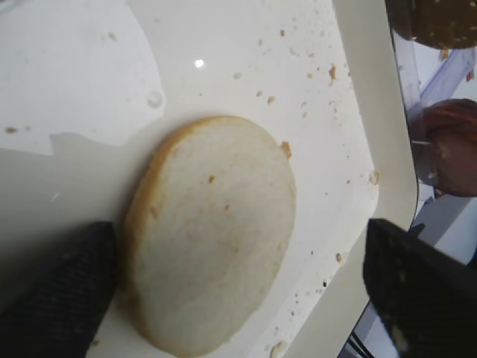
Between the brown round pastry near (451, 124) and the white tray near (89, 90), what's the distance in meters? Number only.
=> 0.214
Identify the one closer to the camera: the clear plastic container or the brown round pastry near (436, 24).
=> brown round pastry
